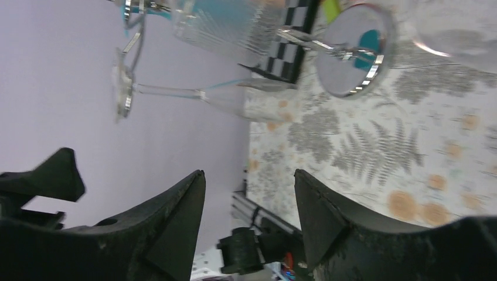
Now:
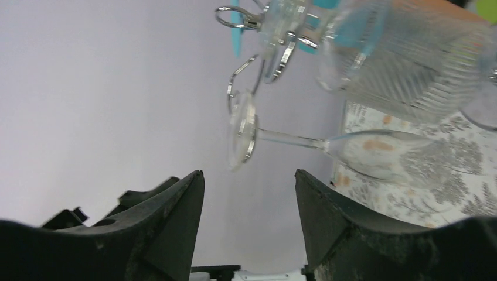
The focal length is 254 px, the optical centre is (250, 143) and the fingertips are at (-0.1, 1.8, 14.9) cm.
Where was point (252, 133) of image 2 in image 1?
[129, 87]
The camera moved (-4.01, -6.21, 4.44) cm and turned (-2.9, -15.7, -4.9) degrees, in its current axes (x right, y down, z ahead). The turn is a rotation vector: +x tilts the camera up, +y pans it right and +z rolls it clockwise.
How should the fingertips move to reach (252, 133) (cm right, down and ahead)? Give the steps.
Same point in image 1: (129, 87)
Lens distortion: small
Corrected for the turn = (129, 87) rotated by (2.9, 15.7, 4.9) degrees = (210, 72)
Parallax in y = 72 − 133 = -61 px
Pixels from centre = 72 − 143 = -71 px
Depth = (focal length × move down − pixels from centre × move ahead) / parallax = (254 × (-6.21) − (-71) × 4.44) / (-61) = (-1577.34 − (-315.24)) / (-61) = -1262.1 / (-61) = 20.7 cm
Right of the camera = (x − centre x) × depth / focal length = (252 − 250) × 20.7 / 254 = 0.2 cm
Down from the camera = (y − centre y) × depth / focal length = (133 − 143) × 20.7 / 254 = -0.8 cm
Offset = (right, down, depth) − fingertips = (0.2, -0.8, 20.7) − (-0.1, 1.8, 14.9) = (0.3, -2.6, 5.8) cm
Between the fingers? no
